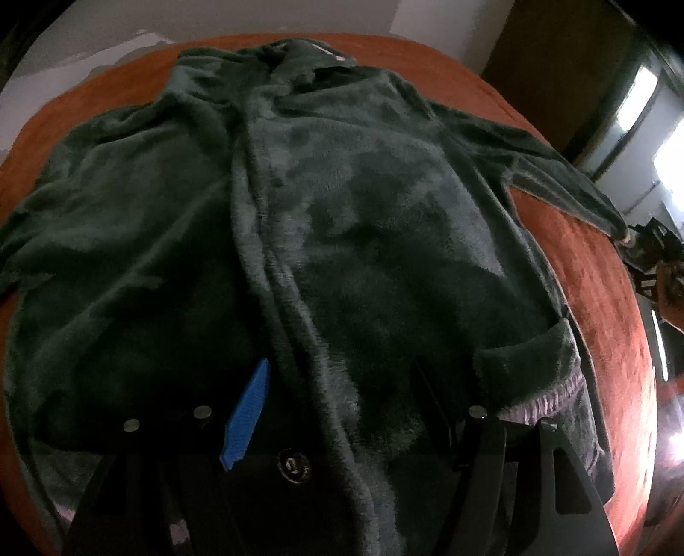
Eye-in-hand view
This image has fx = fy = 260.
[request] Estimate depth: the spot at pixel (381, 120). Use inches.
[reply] 9.1 in from the camera.
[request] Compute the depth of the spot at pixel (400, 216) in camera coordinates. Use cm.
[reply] About 17.7 cm from the camera.
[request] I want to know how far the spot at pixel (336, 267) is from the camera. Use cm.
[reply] About 15.2 cm from the camera.
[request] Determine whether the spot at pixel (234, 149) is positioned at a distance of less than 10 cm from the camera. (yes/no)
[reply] No.
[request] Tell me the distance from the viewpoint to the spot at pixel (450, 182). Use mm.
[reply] It's roughly 208 mm from the lens.
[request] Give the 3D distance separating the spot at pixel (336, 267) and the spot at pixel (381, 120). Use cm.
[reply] Best guess: 18.4 cm.
